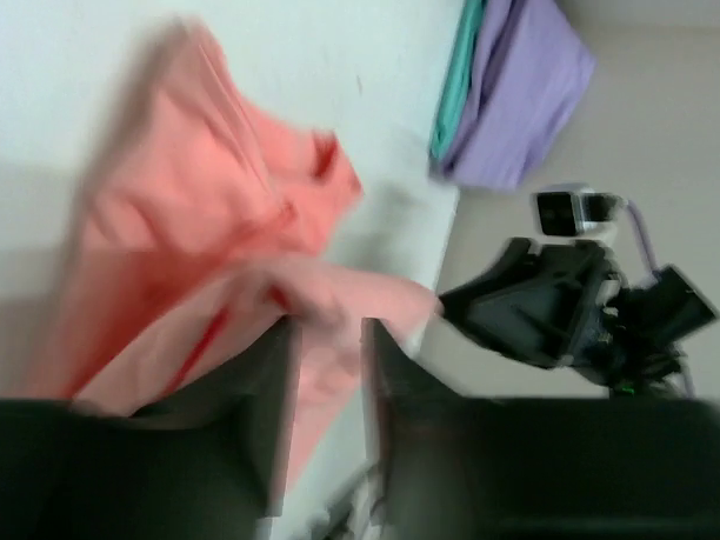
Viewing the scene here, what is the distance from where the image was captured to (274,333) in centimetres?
12.2

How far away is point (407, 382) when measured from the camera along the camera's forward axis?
89 millimetres

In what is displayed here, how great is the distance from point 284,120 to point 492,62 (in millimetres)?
342

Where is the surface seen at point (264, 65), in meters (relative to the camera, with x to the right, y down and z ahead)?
(-0.054, -0.114, 0.257)

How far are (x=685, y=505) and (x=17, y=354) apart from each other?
218 millimetres

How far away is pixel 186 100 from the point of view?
209 mm

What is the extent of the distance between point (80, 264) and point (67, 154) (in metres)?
0.045

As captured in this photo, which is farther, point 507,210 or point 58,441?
point 507,210

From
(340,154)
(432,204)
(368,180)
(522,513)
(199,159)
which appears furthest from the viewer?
(432,204)

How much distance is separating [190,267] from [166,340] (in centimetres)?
4.9

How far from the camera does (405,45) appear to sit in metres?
0.407

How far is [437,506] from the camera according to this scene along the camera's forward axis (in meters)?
0.045

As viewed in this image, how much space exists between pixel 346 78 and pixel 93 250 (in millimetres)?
220

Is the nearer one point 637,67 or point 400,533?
point 400,533

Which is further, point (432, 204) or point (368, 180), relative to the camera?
point (432, 204)

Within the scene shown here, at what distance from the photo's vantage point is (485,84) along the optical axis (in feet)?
1.738

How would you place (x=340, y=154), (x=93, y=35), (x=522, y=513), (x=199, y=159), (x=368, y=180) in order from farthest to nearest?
(x=368, y=180) → (x=340, y=154) → (x=199, y=159) → (x=93, y=35) → (x=522, y=513)

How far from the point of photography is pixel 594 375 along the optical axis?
0.409 meters

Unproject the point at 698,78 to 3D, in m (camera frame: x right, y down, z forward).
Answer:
(0.450, -0.255, 0.626)

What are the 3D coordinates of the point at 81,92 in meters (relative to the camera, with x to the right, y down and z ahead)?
(-0.106, -0.068, 0.172)

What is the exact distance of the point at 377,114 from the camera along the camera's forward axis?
0.396 metres

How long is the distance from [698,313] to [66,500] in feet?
1.532

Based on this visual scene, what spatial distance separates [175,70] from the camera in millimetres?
203
